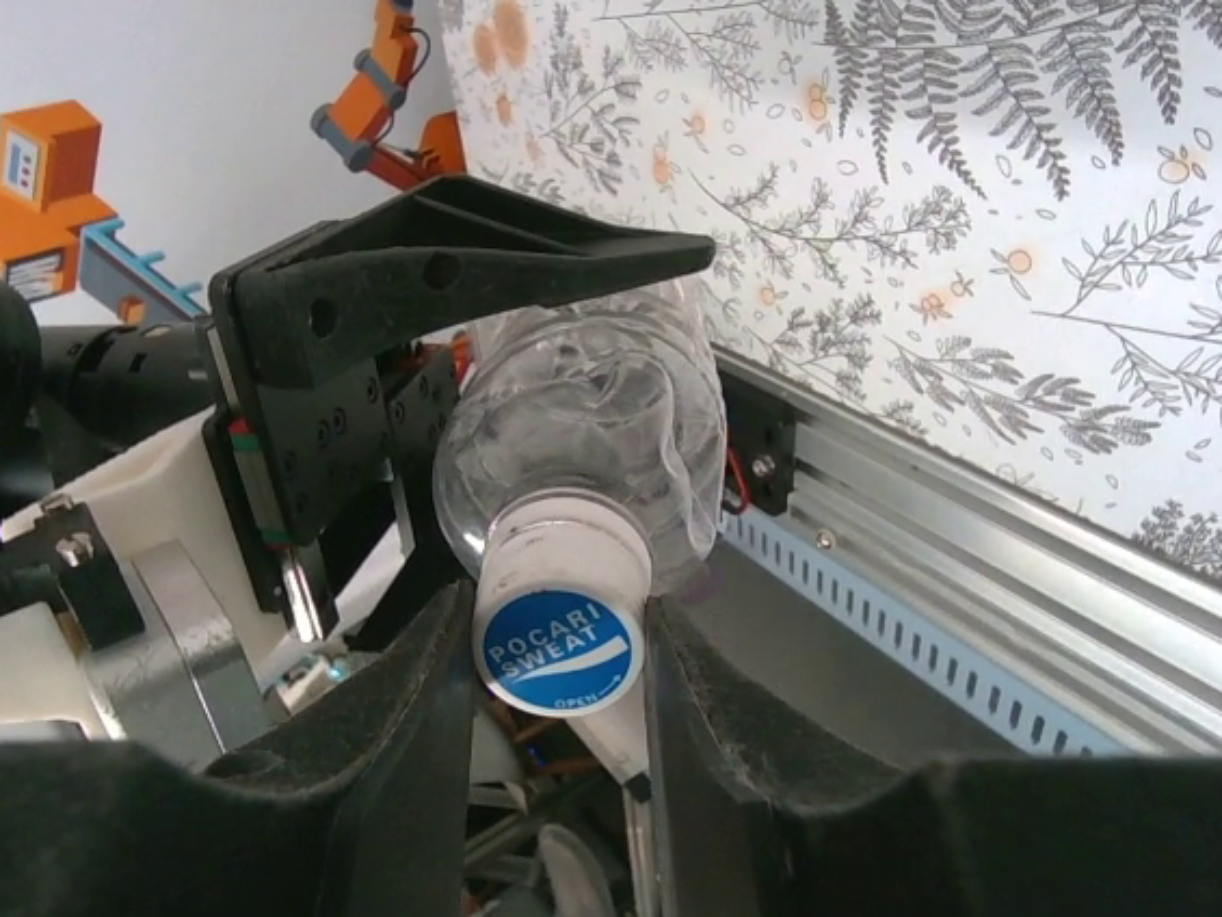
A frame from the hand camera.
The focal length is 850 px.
If a camera held a short fixed distance away must tile images to capture a whole object, which of the bottle near x=580, y=455 or the white cap near x=565, y=561 would need more tiles?
1: the white cap
2: the bottle

2

With a close-up lens at one fixed working distance, which of the white cap near x=565, y=561 or the bottle near x=580, y=455 would take less scanning to image completely?
1: the white cap
2: the bottle

1

